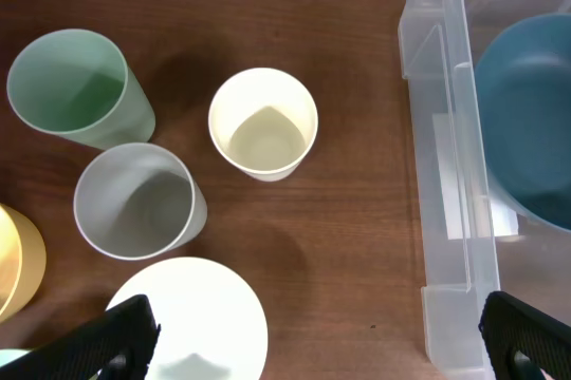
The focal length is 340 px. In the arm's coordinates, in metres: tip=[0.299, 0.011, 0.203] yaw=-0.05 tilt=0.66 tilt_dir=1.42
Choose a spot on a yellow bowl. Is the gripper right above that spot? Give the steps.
Yellow bowl: at (21, 246)
Spot straight below the gripper: (300, 277)
Gap right in the picture ≈ -0.202 m
Gap up in the picture ≈ 0.021 m
Picture right, in the arm's axes = (cos(yaw), sin(yaw)) = (cos(-0.05), sin(-0.05)) = (0.999, -0.050)
Picture up, in the arm's axes = (-sin(yaw), cos(yaw)) = (0.050, 0.999)
Move = gap right × picture right + gap up × picture up = -0.202 × (0.999, -0.050) + 0.021 × (0.050, 0.999) = (-0.201, 0.031) m
New position = tip + move = (0.299, 0.011) + (-0.201, 0.031) = (0.098, 0.042) m
Length of the move = √((-0.201)² + 0.031²) = 0.203 m
Lined up (within 0.02 m)? 0.203 ≥ 0.02, so no
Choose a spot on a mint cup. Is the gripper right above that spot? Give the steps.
Mint cup: at (78, 99)
Spot straight below the gripper: (300, 277)
Gap right in the picture ≈ -0.191 m
Gap up in the picture ≈ 0.144 m
Picture right, in the arm's axes = (cos(yaw), sin(yaw)) = (cos(-0.05), sin(-0.05)) = (0.999, -0.050)
Picture up, in the arm's axes = (-sin(yaw), cos(yaw)) = (0.050, 0.999)
Move = gap right × picture right + gap up × picture up = -0.191 × (0.999, -0.050) + 0.144 × (0.050, 0.999) = (-0.184, 0.153) m
New position = tip + move = (0.299, 0.011) + (-0.184, 0.153) = (0.115, 0.164) m
Length of the move = √((-0.184)² + 0.153²) = 0.239 m
Lined up (within 0.02 m)? 0.239 ≥ 0.02, so no
